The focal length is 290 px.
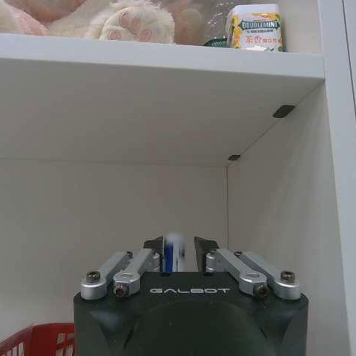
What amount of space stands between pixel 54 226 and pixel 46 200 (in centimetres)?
3.7

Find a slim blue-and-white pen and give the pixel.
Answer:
(173, 253)

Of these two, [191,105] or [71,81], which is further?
[191,105]

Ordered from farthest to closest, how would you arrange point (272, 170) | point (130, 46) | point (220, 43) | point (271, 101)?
point (220, 43), point (272, 170), point (271, 101), point (130, 46)

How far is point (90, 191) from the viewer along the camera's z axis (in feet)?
1.297

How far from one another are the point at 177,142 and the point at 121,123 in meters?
0.075

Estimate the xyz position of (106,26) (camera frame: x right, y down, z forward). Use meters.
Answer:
(-0.053, -0.112, 0.213)

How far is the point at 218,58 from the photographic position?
18.9 cm

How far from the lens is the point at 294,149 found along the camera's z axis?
0.235 metres

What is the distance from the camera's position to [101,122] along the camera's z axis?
0.874ft

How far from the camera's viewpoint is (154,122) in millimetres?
268

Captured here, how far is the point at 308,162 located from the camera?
0.212m

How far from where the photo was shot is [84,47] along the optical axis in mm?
179

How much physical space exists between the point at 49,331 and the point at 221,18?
41.3 centimetres

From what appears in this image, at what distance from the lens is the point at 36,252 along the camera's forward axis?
371mm

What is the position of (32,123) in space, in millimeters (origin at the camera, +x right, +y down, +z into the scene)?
(-139, -52, 271)

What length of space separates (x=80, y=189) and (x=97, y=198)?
1.05 inches

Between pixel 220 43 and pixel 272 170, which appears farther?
pixel 220 43
